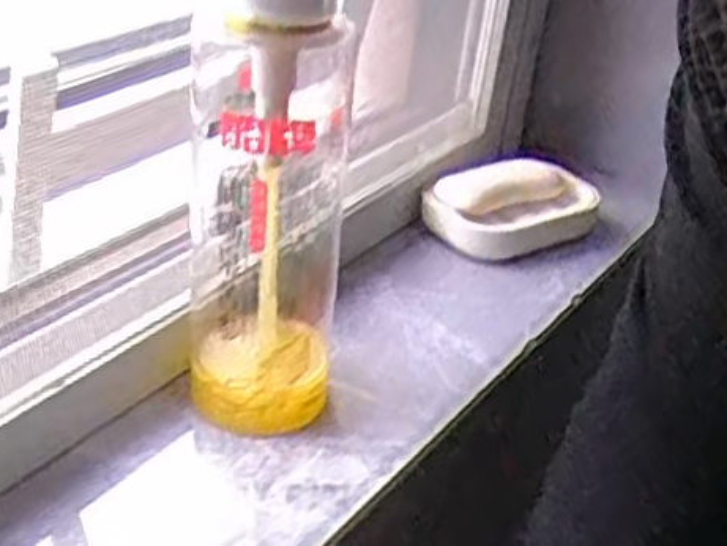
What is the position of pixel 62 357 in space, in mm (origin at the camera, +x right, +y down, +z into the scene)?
(-123, 35, 407)

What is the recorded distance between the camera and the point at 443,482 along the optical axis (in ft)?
1.539

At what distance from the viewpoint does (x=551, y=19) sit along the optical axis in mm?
637

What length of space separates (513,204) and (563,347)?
99mm

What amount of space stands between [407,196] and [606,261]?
12.1 centimetres

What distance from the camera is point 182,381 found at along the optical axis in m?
0.461

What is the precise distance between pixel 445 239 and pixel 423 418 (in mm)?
139

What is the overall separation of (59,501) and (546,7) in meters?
0.414

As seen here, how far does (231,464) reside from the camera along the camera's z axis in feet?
1.416

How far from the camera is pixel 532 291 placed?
1.816ft

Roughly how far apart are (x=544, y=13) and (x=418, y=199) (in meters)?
0.146

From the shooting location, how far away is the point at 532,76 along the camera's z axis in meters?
0.652

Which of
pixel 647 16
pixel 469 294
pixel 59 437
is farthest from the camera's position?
pixel 647 16

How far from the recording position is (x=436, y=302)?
21.23 inches

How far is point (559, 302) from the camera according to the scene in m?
0.554

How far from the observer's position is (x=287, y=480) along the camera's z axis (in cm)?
41.8

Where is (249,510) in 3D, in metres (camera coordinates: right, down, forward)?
(-0.046, 0.097, 0.410)

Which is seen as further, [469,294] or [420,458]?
[469,294]

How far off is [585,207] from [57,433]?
0.341m

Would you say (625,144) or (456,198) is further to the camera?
(625,144)

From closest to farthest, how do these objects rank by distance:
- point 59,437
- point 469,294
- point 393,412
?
point 59,437, point 393,412, point 469,294

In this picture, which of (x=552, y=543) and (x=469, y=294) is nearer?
(x=552, y=543)

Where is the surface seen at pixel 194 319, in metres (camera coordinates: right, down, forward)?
(-0.077, 0.021, 0.456)
